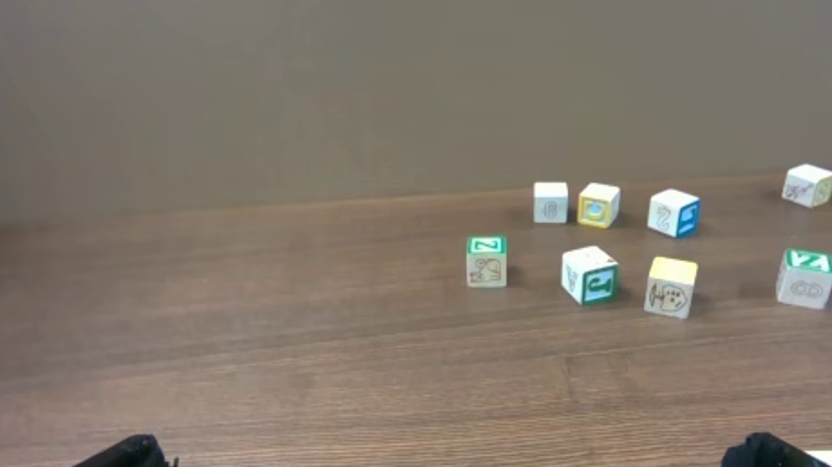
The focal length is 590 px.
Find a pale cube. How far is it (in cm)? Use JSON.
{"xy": [673, 272], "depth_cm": 41.1}
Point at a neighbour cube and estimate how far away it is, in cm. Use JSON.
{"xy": [588, 265], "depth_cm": 42.7}
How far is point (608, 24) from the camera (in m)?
0.56
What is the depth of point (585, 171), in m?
0.63
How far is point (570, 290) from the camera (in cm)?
44.3
